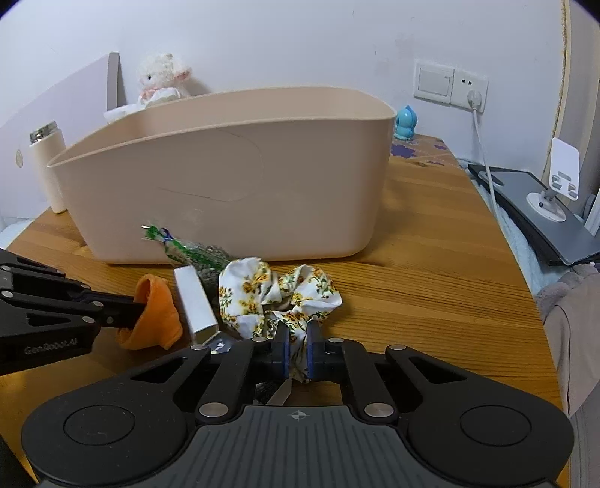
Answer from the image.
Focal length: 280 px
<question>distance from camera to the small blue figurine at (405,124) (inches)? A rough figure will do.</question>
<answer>I'd estimate 19 in.</answer>
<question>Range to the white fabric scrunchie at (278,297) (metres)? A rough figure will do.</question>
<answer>Looks like 0.15 m.</answer>
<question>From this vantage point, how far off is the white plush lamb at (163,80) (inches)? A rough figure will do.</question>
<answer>Roughly 19 in.</answer>
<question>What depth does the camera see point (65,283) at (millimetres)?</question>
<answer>That's 135 mm.</answer>
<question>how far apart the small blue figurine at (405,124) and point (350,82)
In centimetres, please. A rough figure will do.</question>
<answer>Close to 16 cm.</answer>
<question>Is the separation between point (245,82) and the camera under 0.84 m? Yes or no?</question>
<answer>yes</answer>
